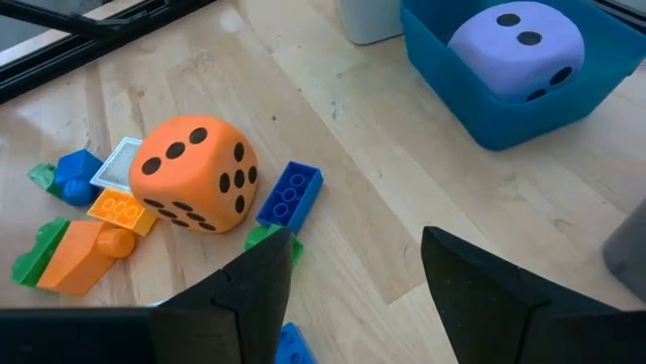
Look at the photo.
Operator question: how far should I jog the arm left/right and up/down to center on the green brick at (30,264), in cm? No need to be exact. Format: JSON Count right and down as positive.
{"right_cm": -27, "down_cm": 11}
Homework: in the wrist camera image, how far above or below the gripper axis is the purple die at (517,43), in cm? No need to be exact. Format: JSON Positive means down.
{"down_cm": -7}
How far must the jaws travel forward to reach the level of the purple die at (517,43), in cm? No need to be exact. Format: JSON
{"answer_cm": 17}
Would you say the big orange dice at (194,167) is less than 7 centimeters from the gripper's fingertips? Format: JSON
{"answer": false}
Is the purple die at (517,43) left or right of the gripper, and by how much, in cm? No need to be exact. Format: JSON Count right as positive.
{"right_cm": 13}
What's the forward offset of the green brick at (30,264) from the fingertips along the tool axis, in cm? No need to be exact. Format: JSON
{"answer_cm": 15}
